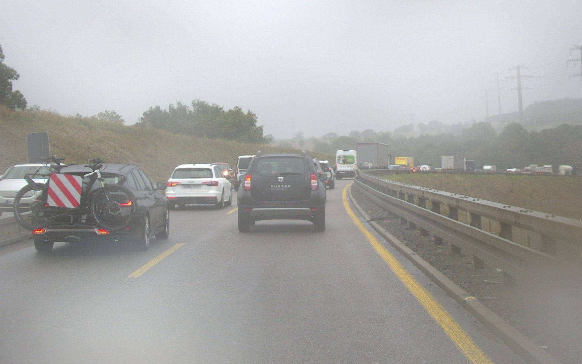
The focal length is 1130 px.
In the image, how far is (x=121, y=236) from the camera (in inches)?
675

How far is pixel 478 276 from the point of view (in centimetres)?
1342

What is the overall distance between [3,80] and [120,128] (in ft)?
5.95

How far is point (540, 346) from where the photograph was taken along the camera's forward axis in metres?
8.53

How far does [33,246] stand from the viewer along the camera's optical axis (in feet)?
54.4

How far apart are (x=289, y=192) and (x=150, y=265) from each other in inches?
230

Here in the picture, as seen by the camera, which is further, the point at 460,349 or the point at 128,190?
the point at 128,190

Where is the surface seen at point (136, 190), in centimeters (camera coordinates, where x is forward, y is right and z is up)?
(1696, -232, -12)

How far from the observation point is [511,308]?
35.0 ft

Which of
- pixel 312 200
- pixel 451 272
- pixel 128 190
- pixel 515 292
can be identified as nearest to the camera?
pixel 515 292

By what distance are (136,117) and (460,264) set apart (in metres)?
5.26

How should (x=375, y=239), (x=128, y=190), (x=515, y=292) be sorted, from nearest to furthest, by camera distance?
(x=515, y=292) → (x=128, y=190) → (x=375, y=239)

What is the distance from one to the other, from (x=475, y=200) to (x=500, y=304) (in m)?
4.00

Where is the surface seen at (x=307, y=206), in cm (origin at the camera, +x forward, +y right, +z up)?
(2225, 32, -48)

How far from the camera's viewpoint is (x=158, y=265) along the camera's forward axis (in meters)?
16.8

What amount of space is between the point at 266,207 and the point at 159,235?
5605mm

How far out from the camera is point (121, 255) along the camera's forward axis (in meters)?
17.1

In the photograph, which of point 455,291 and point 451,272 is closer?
point 455,291

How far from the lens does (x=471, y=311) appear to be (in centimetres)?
1091

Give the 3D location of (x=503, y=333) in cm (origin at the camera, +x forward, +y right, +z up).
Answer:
(920, 173, -122)

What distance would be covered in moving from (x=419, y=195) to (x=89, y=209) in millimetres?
7435

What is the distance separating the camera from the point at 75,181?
16.7m
